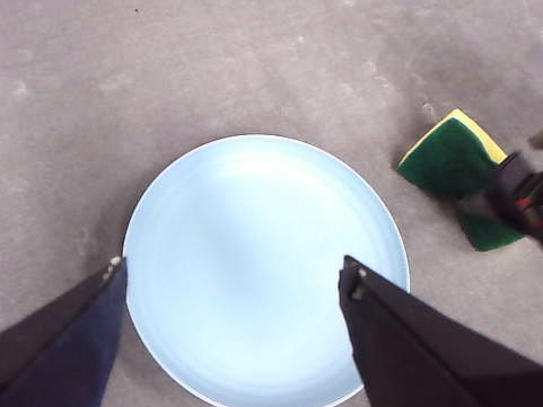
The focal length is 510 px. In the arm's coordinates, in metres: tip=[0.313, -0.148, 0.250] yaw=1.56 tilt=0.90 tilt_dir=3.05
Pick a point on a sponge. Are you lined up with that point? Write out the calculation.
Sponge: at (453, 159)
Spot straight below the gripper: (201, 395)
Gap right in the picture ≈ 0.184 m
Gap up in the picture ≈ 0.161 m
Picture right, in the arm's axes = (cos(yaw), sin(yaw)) = (cos(1.56), sin(1.56)) = (0.011, 1.000)
Picture up, in the arm's axes = (-sin(yaw), cos(yaw)) = (-1.000, 0.011)
Move = gap right × picture right + gap up × picture up = 0.184 × (0.011, 1.000) + 0.161 × (-1.000, 0.011) = (-0.159, 0.186) m
New position = tip + move = (0.313, -0.148) + (-0.159, 0.186) = (0.154, 0.038) m
Length of the move = √((-0.159)² + 0.186²) = 0.245 m
Lined up (within 0.02 m)? 0.245 ≥ 0.02, so no
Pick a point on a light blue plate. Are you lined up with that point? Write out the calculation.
Light blue plate: at (242, 232)
Spot straight below the gripper: (201, 395)
Gap right in the picture ≈ 0.029 m
Gap up in the picture ≈ 0.114 m
Picture right, in the arm's axes = (cos(yaw), sin(yaw)) = (cos(1.56), sin(1.56)) = (0.011, 1.000)
Picture up, in the arm's axes = (-sin(yaw), cos(yaw)) = (-1.000, 0.011)
Move = gap right × picture right + gap up × picture up = 0.029 × (0.011, 1.000) + 0.114 × (-1.000, 0.011) = (-0.114, 0.030) m
New position = tip + move = (0.313, -0.148) + (-0.114, 0.030) = (0.199, -0.118) m
Length of the move = √((-0.114)² + 0.030²) = 0.118 m
Lined up (within 0.02 m)? 0.118 ≥ 0.02, so no
